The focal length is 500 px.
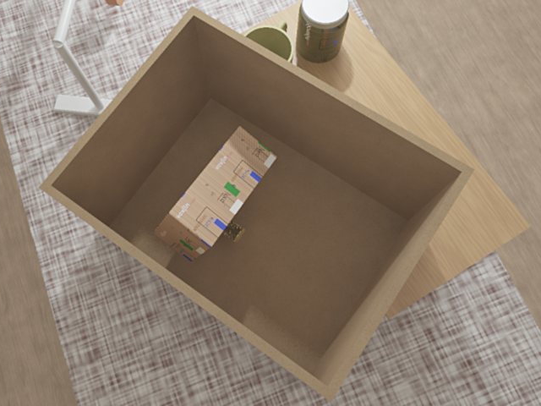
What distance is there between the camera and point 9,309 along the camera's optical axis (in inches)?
55.06

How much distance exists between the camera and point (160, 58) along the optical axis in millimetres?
620

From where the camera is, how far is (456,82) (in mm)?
1626

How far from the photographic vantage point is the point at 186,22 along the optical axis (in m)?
0.629

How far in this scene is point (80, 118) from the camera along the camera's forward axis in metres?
0.833

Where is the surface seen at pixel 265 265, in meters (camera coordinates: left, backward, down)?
(0.007, -0.759, 0.095)

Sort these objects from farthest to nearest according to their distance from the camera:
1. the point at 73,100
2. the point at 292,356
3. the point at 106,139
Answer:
the point at 73,100, the point at 292,356, the point at 106,139

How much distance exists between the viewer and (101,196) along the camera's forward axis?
0.693 m

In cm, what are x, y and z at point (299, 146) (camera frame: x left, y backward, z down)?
(-4.6, -79.0, -8.9)

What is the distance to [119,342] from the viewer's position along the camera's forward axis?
72.8 cm

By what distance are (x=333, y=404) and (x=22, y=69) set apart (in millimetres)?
759

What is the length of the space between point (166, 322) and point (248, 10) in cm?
56.3

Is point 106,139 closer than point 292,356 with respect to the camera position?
Yes

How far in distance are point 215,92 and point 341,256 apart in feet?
1.088

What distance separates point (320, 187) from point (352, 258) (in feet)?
0.399

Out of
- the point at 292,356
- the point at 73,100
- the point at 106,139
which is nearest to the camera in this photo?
the point at 106,139

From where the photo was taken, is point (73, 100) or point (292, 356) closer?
point (292, 356)

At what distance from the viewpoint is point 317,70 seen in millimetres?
861

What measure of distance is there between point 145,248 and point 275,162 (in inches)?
9.72

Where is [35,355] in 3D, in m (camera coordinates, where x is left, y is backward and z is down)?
(0.661, -1.363, 0.431)

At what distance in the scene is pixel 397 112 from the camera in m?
0.839

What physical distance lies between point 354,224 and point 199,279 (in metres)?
0.254
